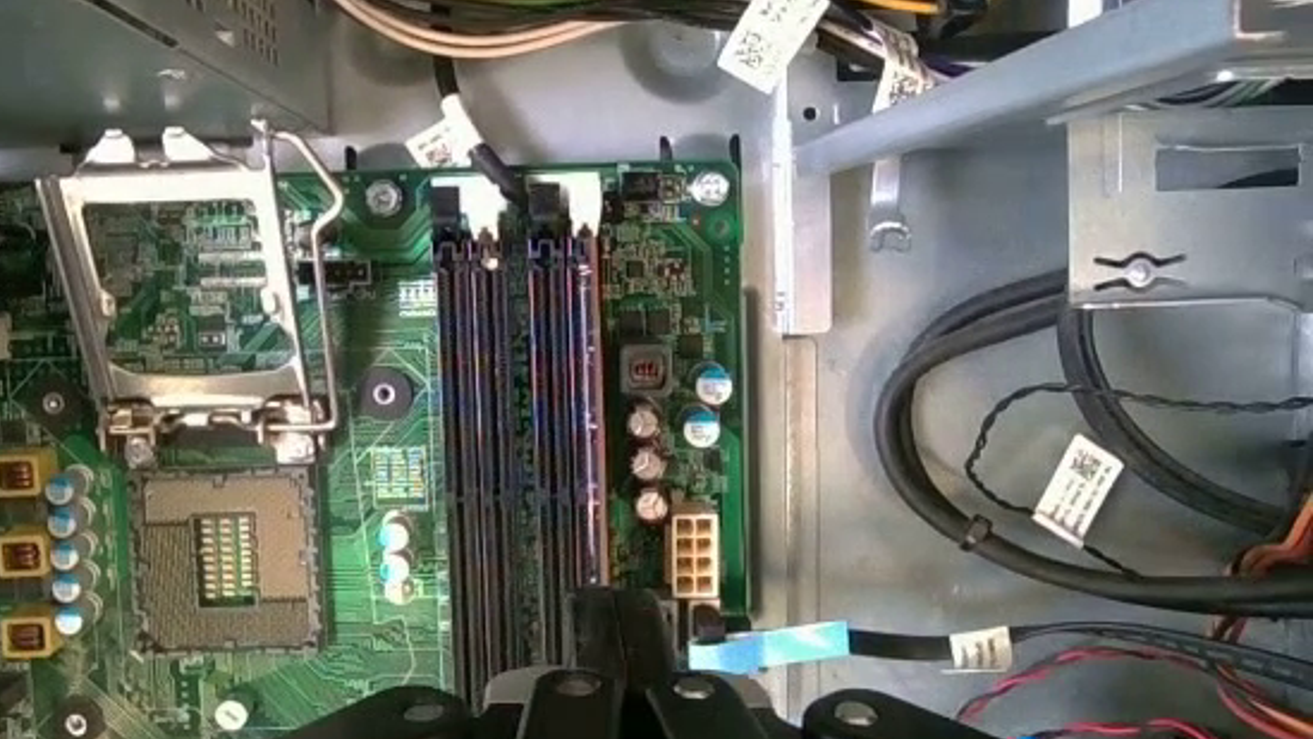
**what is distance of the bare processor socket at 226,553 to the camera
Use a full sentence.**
The depth of the bare processor socket at 226,553 is 21 centimeters.

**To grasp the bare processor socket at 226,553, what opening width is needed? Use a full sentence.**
The bare processor socket at 226,553 is approximately 4 centimeters in width.

